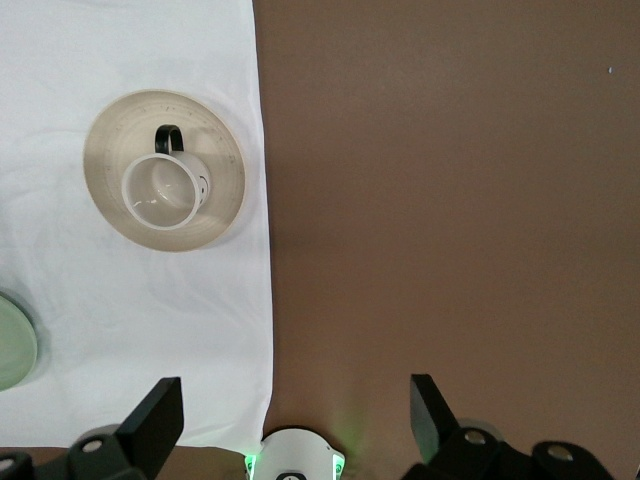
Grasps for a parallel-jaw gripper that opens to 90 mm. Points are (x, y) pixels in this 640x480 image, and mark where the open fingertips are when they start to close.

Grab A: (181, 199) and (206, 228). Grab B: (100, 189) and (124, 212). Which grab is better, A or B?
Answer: A

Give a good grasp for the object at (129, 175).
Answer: [[120, 158], [159, 178]]

